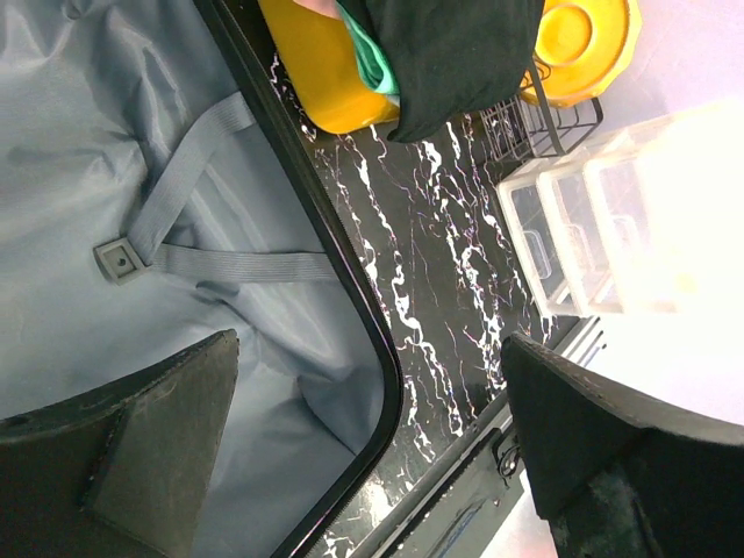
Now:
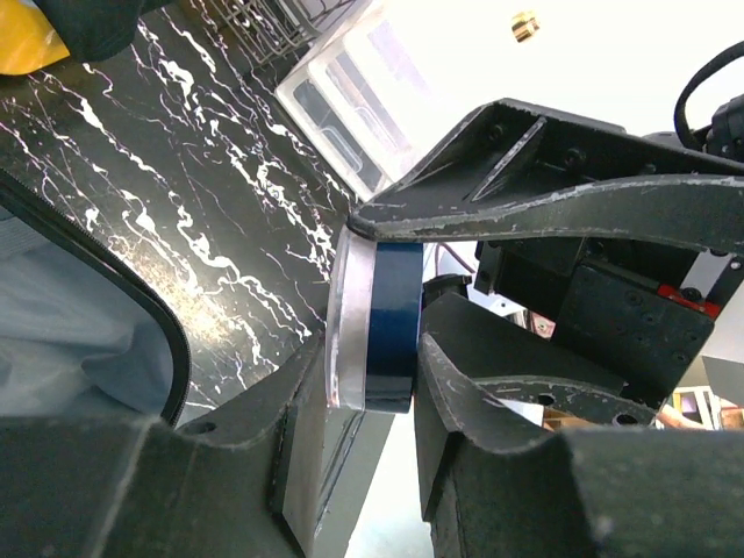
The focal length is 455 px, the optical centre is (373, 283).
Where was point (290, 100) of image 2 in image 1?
[507, 197]
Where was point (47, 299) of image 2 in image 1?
[309, 320]
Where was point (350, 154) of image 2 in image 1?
[544, 259]
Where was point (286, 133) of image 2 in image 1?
[494, 224]
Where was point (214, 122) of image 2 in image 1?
[445, 201]
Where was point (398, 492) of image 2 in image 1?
out of view
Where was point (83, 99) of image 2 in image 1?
[363, 159]
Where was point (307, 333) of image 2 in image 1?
[456, 411]
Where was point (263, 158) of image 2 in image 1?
[470, 242]
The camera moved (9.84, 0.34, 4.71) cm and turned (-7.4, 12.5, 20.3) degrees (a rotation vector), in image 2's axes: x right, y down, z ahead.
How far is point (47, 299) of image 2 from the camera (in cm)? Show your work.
Match in image 1: (309, 320)
Lens distortion: small
With the camera's turn undone = (309, 320) rotated by (7.4, -12.5, -20.3) degrees = (213, 301)
Disparity in x = 213 − 47 = 166 px
Pixels from centre = 213 − 373 = -160 px
Depth = (focal length × move right − pixels from centre × move ahead) ÷ disparity = (455 × 9.84 − (-160) × 4.71) ÷ 166 = (4477.2 − (-753.6)) ÷ 166 = 5230.8 ÷ 166 = 31.5 cm
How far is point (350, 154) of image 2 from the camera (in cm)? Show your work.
Match in image 1: (544, 259)
Lens distortion: small
With the camera's turn undone = (544, 259) rotated by (7.4, -12.5, -20.3) degrees = (414, 164)
Disparity in x = 414 − 350 = 64 px
Pixels from centre = 414 − 373 = 41 px
Depth = (focal length × move right − pixels from centre × move ahead) ÷ disparity = (455 × 9.84 − 41 × 4.71) ÷ 64 = (4477.2 − 193.11) ÷ 64 = 4284.09 ÷ 64 = 66.9 cm
